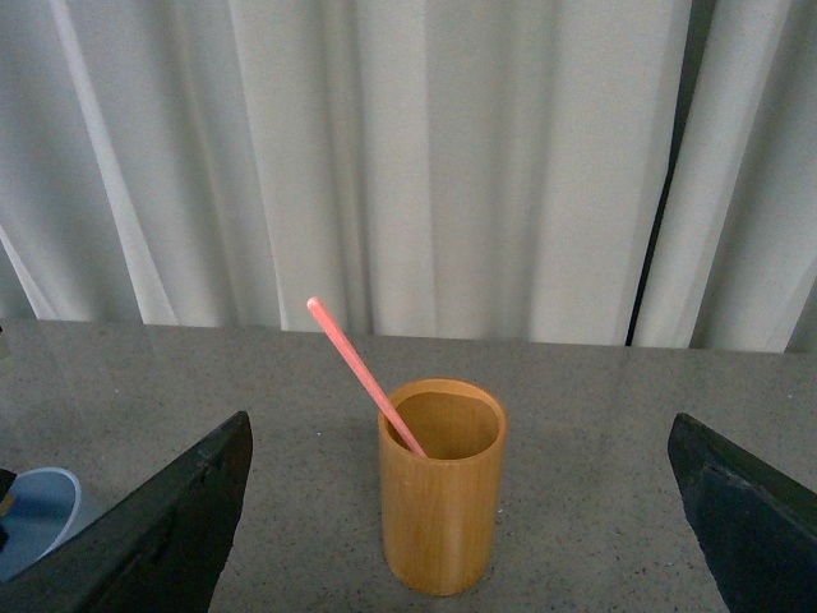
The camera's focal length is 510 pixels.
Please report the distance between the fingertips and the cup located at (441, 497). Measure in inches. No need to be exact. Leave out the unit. 9
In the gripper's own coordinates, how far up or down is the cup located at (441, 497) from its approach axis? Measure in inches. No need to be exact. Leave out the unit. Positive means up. -7
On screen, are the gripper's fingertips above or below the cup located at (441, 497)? above
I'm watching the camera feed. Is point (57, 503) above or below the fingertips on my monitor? below
